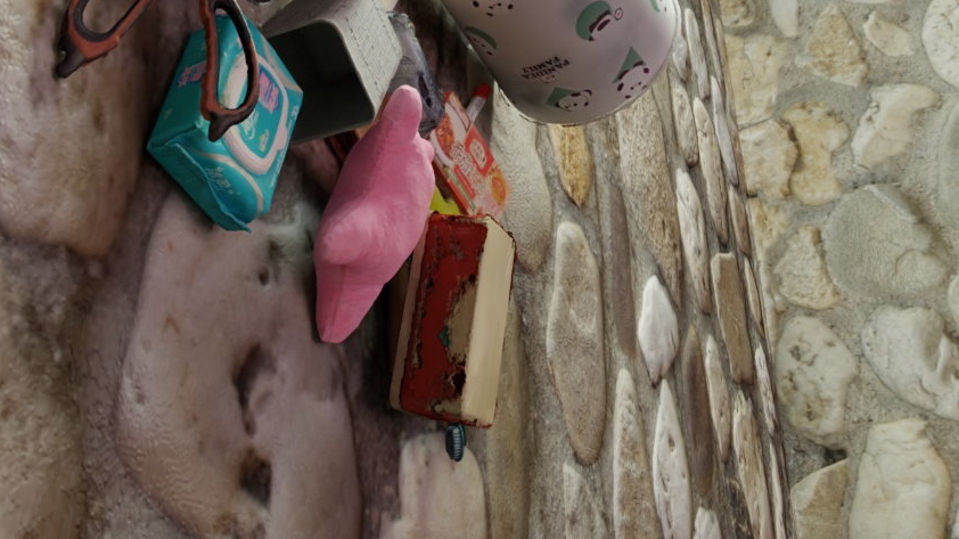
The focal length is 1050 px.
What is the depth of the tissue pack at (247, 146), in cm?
71.5
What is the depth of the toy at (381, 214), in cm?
82.4
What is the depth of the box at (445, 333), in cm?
86.3
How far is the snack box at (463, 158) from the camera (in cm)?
106.1
